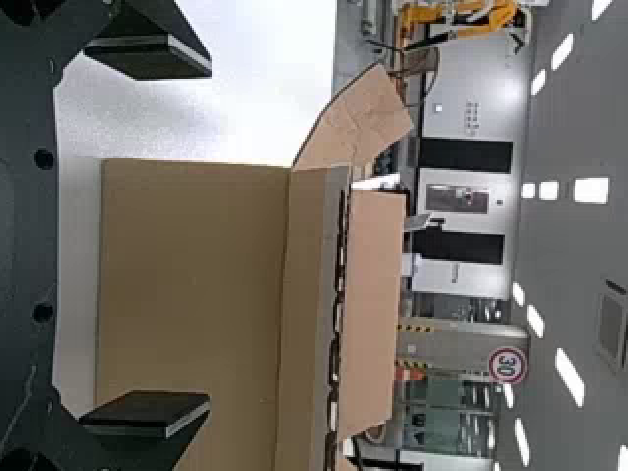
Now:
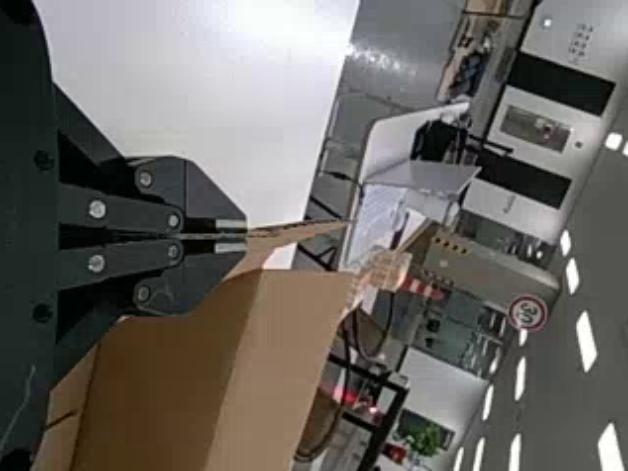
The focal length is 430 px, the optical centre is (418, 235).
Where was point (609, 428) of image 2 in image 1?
[622, 450]
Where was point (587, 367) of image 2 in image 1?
[580, 401]
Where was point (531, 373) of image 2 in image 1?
[530, 429]
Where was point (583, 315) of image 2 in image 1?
[558, 352]
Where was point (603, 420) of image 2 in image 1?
[614, 445]
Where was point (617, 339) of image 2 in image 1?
[596, 361]
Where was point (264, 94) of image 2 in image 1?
[286, 127]
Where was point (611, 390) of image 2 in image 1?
[610, 413]
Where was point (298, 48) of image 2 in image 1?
[301, 94]
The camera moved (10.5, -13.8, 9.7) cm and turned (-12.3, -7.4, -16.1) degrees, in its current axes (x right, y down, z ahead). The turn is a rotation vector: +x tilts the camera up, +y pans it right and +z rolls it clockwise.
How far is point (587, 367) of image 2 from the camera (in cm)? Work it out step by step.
In image 1: (580, 401)
Lens distortion: small
Corrected for the turn = (580, 401) rotated by (12.3, 7.4, 16.1) degrees = (593, 353)
Parallax in y = 353 − 367 = -14 px
Pixels from centre = 353 − 235 = 118 px
Depth = (focal length × move down − pixels from centre × move ahead) / parallax = (430 × (-13.8) − 118 × 9.7) / (-14) = (-5934 − 1144.6) / (-14) = -7078.6 / (-14) = 505.6 cm
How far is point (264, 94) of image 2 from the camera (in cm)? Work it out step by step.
In image 1: (286, 127)
Lens distortion: small
Corrected for the turn = (286, 127) rotated by (12.3, 7.4, 16.1) degrees = (386, -1)
Parallax in x = 386 − 264 = 122 px
Pixels from centre = 386 − 418 = -32 px
Depth = (focal length × move right − pixels from centre × move ahead) / parallax = (430 × 10.5 − (-32) × 9.7) / 122 = (4515 − (-310.4)) / 122 = 4825.4 / 122 = 39.6 cm
